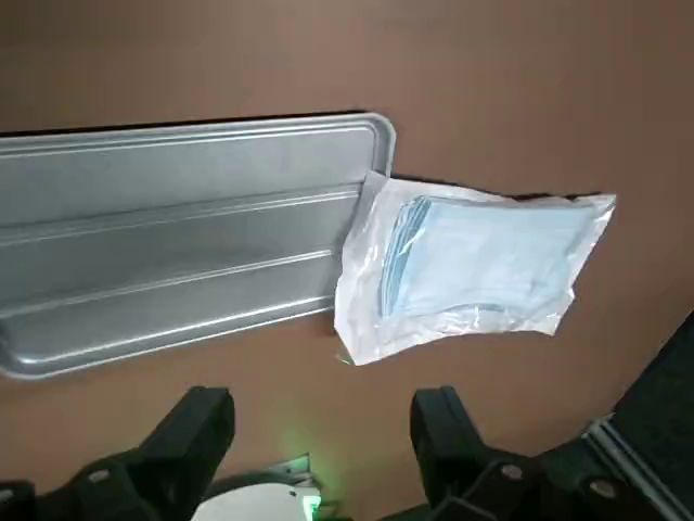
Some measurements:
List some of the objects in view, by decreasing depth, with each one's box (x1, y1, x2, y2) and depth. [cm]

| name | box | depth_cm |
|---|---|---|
| blue face mask pack | [335, 173, 616, 365] | 30.5 |
| silver metal tray | [0, 114, 395, 378] | 23.0 |

